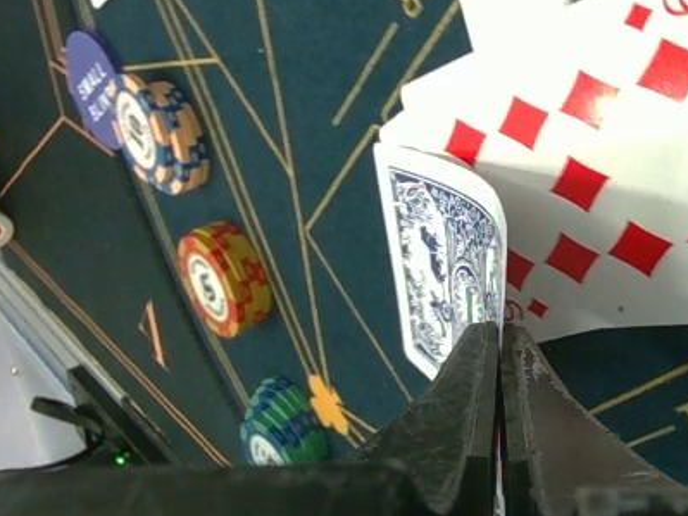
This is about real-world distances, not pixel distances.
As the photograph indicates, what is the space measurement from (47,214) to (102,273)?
0.07m

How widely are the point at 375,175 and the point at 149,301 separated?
23.1cm

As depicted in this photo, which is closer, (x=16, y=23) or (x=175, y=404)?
(x=16, y=23)

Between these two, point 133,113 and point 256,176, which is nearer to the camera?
point 256,176

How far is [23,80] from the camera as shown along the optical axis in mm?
429

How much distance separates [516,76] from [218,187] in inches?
6.05

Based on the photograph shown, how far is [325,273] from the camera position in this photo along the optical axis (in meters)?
0.24

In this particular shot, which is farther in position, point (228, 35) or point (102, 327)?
point (102, 327)

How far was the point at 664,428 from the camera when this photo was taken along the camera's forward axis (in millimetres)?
149

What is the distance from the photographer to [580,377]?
6.47 inches

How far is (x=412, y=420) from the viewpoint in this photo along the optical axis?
0.10 m

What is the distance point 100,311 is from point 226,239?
230mm

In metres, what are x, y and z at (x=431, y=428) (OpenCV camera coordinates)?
(0.011, 0.021, 0.092)

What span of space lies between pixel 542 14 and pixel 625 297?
2.28 inches

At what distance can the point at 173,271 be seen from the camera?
0.35 metres

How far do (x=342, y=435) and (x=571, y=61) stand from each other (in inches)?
7.03

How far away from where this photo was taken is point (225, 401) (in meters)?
0.37

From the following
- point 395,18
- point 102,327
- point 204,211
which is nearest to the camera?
point 395,18

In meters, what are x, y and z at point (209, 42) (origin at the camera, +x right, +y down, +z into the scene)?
(-0.040, -0.067, 0.246)

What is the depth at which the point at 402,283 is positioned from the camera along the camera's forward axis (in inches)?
7.91

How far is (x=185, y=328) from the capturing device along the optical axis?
1.209ft

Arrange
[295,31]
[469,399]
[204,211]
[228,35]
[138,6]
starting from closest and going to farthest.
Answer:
[469,399] → [295,31] → [228,35] → [138,6] → [204,211]

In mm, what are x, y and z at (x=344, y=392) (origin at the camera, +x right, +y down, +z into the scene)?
(1, 46, 261)
